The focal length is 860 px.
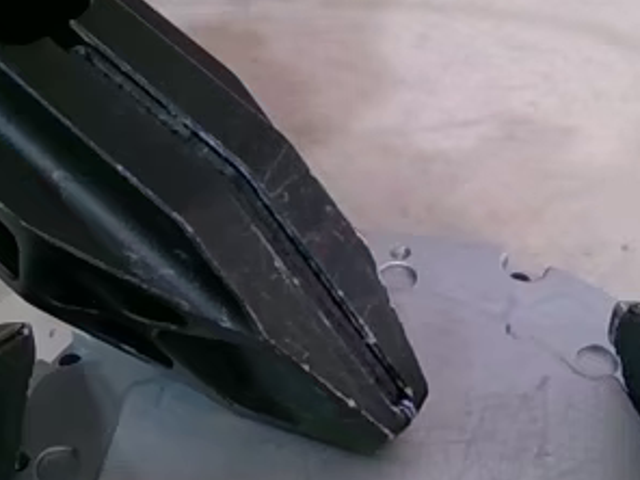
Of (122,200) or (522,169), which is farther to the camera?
(522,169)

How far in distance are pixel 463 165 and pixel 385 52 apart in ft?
0.141

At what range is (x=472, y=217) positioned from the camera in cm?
18.2

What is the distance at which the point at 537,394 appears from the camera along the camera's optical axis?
97mm

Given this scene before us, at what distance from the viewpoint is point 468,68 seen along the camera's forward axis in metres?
0.216

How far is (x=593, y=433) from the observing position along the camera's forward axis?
0.094 metres

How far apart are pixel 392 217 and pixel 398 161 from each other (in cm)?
1.7

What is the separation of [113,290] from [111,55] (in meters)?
0.026

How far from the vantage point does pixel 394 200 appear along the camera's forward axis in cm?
18.5

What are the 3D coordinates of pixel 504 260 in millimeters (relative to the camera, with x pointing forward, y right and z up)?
(114, 24, -3)

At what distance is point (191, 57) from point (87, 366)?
0.037 metres

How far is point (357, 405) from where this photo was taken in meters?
0.092

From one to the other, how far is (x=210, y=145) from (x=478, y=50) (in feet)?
0.474

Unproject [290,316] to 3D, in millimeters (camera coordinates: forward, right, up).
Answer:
(89, -3, -8)

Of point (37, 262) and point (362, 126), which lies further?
point (362, 126)

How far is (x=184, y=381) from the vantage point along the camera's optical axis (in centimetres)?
9.6

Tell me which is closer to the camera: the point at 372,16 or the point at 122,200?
the point at 122,200

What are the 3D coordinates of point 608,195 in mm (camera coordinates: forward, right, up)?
(186, 61, 9)

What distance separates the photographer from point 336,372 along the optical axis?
9.1 centimetres

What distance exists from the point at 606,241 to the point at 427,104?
0.053 metres

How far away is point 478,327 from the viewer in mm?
104
